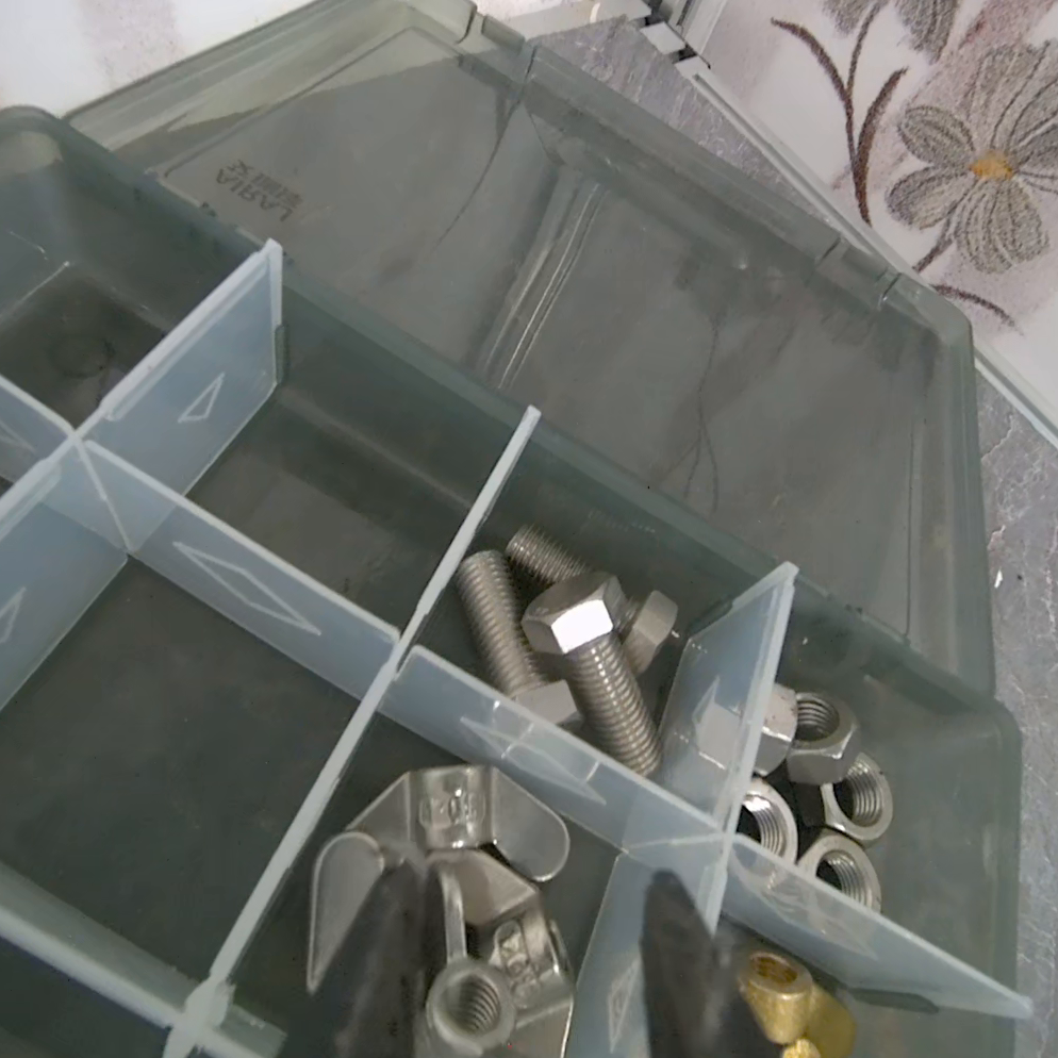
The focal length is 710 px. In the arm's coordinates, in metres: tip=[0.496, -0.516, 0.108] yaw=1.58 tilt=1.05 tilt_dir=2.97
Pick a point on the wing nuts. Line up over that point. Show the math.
Wing nuts: at (449, 817)
Spot straight below the gripper: (414, 931)
Gap right in the image ≈ 0.004 m
Gap up in the image ≈ 0.021 m
Image right, in the arm's axes = (cos(yaw), sin(yaw)) = (cos(1.58), sin(1.58)) = (-0.009, 1.000)
Image up, in the arm's axes = (-sin(yaw), cos(yaw)) = (-1.000, -0.009)
Move = gap right × image right + gap up × image up = 0.004 × (-0.009, 1.000) + 0.021 × (-1.000, -0.009) = (-0.021, 0.004) m
New position = tip + move = (0.496, -0.516) + (-0.021, 0.004) = (0.475, -0.512) m
Distance to move = √((-0.021)² + 0.004²) = 0.021 m
Lined up before the move (within 0.02 m)? 0.021 ≥ 0.02, so no
